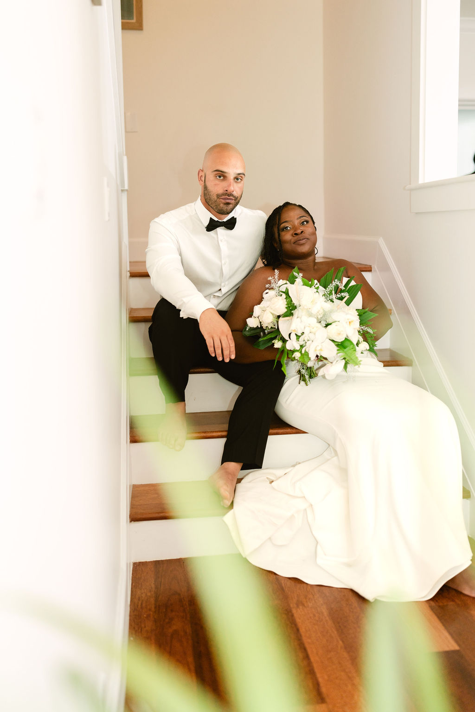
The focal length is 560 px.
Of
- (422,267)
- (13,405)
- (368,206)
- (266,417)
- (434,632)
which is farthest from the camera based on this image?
(368,206)

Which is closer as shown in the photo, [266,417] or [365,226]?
[266,417]

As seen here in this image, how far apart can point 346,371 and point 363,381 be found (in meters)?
0.07

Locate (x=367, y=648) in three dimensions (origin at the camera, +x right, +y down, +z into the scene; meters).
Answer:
(0.34, 0.78, 1.48)

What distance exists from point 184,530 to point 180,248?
116 centimetres

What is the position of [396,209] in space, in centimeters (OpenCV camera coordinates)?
(77, -71, 272)

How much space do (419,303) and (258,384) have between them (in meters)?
0.86

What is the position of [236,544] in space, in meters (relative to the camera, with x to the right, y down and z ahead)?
(0.00, 0.65, 1.92)

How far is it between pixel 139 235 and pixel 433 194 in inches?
90.0

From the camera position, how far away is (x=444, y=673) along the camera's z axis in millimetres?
1382

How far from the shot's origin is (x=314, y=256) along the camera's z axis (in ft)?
7.88

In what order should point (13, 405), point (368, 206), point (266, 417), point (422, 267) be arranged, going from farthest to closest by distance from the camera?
point (368, 206)
point (422, 267)
point (266, 417)
point (13, 405)

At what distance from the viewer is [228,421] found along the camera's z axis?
217cm

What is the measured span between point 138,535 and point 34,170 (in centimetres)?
157

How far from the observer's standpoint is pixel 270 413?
6.74ft

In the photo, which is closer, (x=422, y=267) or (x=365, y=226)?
(x=422, y=267)

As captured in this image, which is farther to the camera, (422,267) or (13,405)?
(422,267)

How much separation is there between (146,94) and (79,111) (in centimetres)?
312

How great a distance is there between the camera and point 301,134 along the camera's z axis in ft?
13.1

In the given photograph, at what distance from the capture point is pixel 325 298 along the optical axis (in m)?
2.04

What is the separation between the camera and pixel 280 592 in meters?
1.74

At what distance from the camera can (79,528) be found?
0.84 meters

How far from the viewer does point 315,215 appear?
4113 mm
